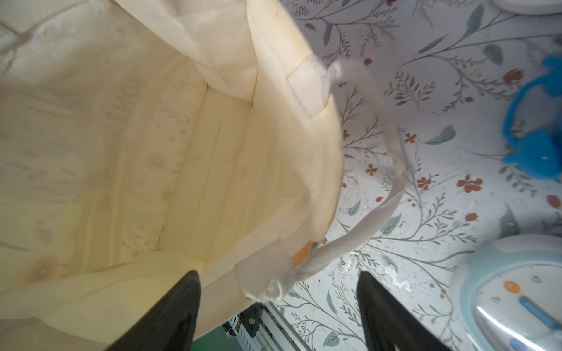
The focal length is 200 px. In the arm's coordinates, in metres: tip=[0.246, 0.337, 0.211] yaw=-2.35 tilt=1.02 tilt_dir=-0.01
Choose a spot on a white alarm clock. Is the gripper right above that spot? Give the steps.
White alarm clock: pixel (506, 284)
Going straight down, the gripper lands at: (408, 245)
Offset right in the picture ≈ 0.069 m
Offset up in the picture ≈ -0.023 m
Picture right, in the arm's axes = (cos(yaw), sin(yaw)) = (cos(-2.35), sin(-2.35)) = (-0.703, -0.711)
Picture up, in the arm's axes = (-sin(yaw), cos(yaw)) = (0.711, -0.703)
Move = offset right × picture right + offset up × picture up = 0.069 × (-0.703, -0.711) + (-0.023) × (0.711, -0.703) = (-0.065, -0.033) m
Goal = tip + move = (0.246, 0.337) + (-0.065, -0.033) = (0.181, 0.304) m
Length of the move = √((-0.065)² + (-0.033)²) = 0.073 m
Lined up (within 0.02 m)? 0.073 ≥ 0.02, so no
